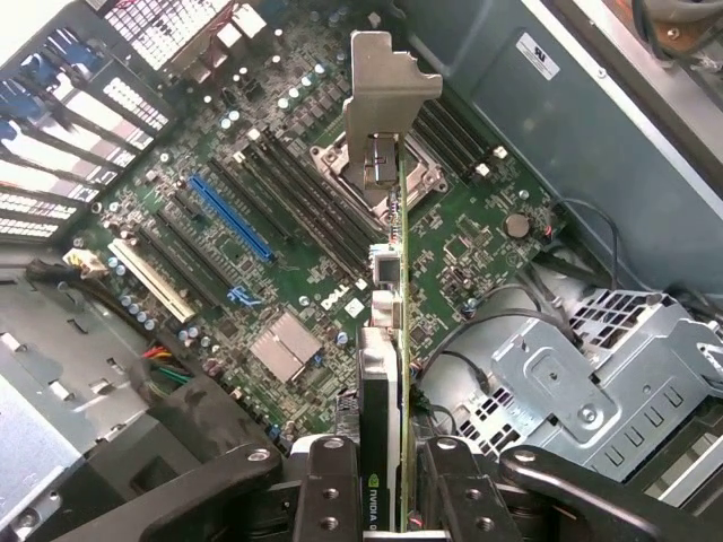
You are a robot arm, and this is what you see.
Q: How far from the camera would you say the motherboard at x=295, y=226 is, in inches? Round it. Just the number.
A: 14
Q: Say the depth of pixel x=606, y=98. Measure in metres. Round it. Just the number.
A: 0.24
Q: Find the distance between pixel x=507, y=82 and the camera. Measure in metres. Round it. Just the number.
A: 0.31
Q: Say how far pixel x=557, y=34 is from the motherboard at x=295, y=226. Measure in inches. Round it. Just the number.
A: 9
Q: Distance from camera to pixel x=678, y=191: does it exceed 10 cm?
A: Yes.
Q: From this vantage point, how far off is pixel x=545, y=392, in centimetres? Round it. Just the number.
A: 30
